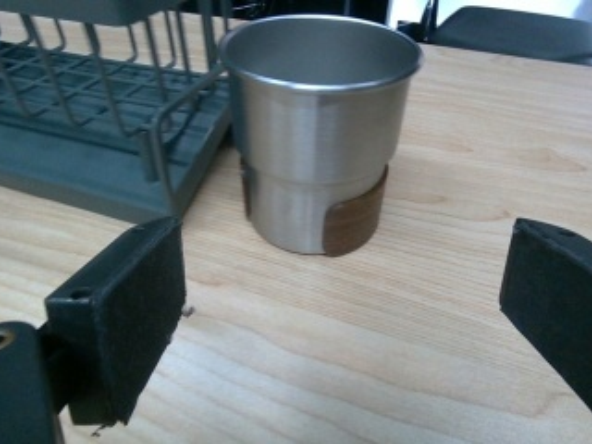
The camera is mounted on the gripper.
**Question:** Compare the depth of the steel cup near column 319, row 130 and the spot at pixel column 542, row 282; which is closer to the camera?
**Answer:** spot at pixel column 542, row 282

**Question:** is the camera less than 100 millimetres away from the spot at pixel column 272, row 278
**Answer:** No.

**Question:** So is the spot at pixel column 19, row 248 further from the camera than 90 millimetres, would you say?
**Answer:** Yes.

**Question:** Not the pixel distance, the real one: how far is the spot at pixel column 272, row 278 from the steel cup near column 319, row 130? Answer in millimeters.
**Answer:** 69

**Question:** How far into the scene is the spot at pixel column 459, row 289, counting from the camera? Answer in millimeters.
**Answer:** 171

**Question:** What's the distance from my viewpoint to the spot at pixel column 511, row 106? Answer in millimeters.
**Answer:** 302

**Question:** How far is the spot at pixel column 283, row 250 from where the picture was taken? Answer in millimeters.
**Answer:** 187

